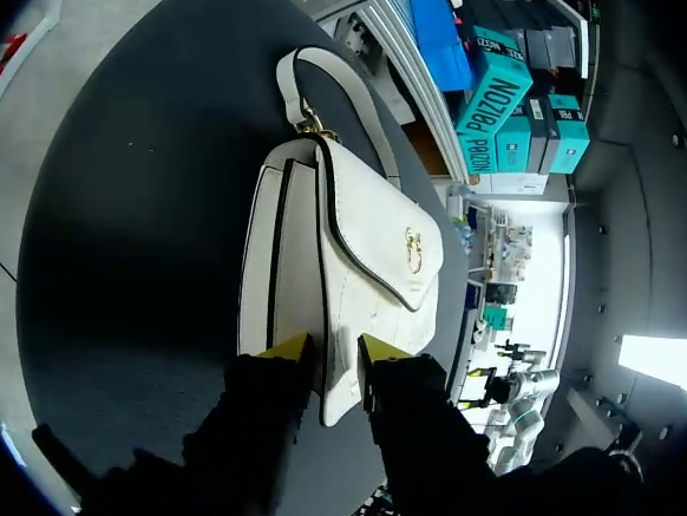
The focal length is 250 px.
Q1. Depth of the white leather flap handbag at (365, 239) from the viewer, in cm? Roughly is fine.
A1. ~12 centimeters

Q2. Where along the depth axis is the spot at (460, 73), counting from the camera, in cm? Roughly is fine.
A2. ~47 centimeters

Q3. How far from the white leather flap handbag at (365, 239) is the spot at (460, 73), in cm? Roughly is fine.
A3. ~67 centimeters

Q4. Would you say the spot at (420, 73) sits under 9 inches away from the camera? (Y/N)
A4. N

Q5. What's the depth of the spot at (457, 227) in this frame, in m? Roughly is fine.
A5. ~4.15 meters

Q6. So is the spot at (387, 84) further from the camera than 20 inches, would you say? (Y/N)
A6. Y

